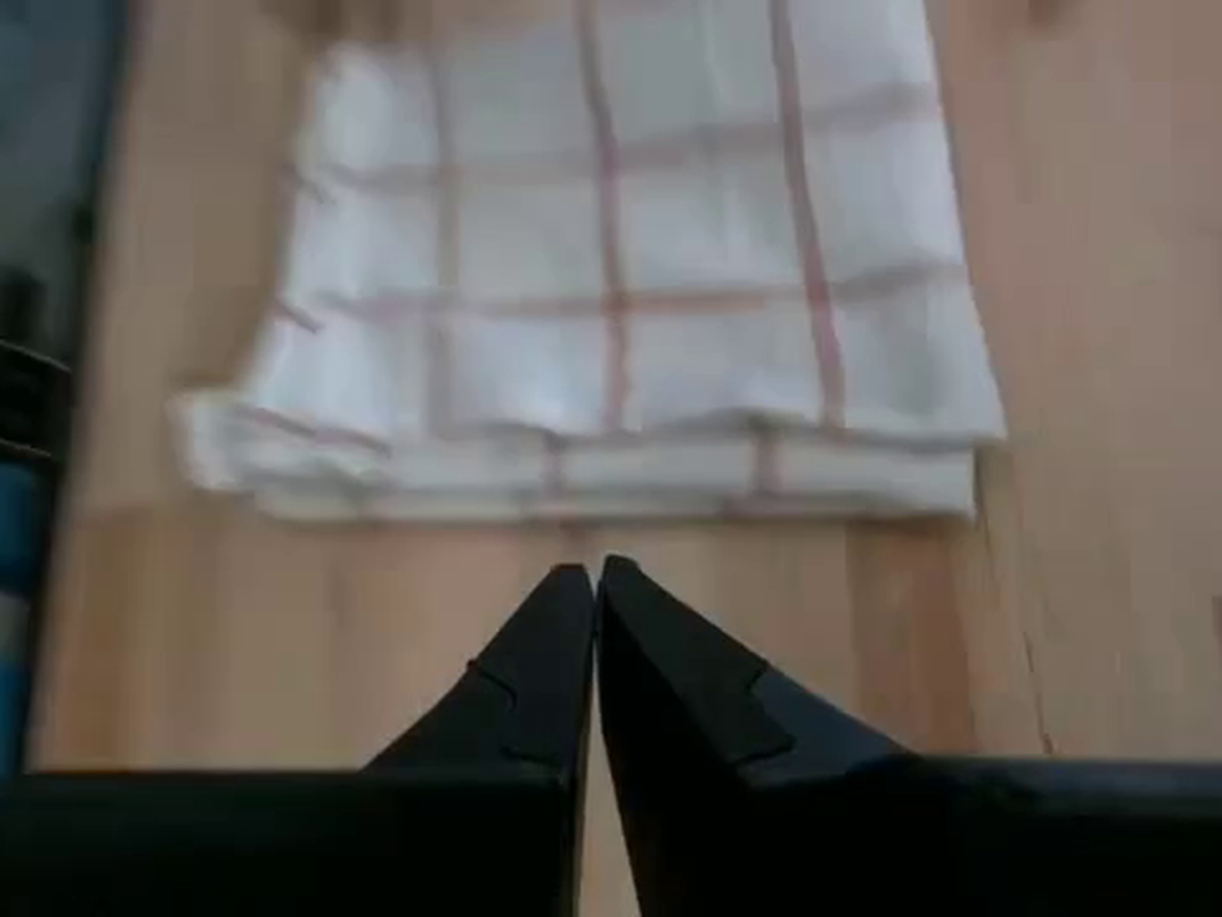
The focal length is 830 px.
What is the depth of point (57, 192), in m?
0.419
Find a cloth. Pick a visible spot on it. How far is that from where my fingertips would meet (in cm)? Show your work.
Where the fingertips would meet: pixel (600, 600), depth ≈ 10.9 cm
Cloth: pixel (625, 317), depth ≈ 28.9 cm
Forward = object depth - fingertip depth = 28.9 - 10.9 = 18.0 cm
Right of the fingertips ≈ 2.6 cm
Down from the fingertips ≈ -6.8 cm
Total distance = √(forward² + right² + down²) = √(18.0² + 2.6² + (-6.8)²) = 19.4 cm
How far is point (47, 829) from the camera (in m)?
0.033
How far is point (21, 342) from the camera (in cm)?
35.9
